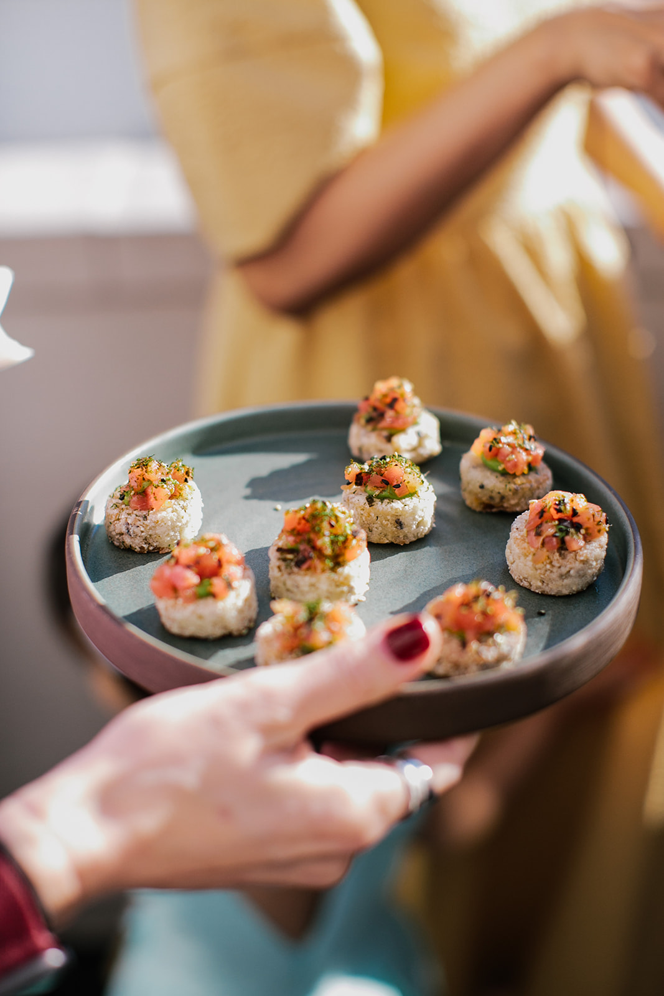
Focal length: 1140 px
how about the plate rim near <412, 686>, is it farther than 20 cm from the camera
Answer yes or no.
yes
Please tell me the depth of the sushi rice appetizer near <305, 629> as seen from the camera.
46.1 cm
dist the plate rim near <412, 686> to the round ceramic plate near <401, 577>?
9.8 cm
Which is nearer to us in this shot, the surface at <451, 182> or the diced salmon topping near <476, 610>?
the diced salmon topping near <476, 610>
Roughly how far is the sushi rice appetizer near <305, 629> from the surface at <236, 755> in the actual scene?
6.1 cm
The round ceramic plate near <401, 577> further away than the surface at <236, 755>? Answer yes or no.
yes
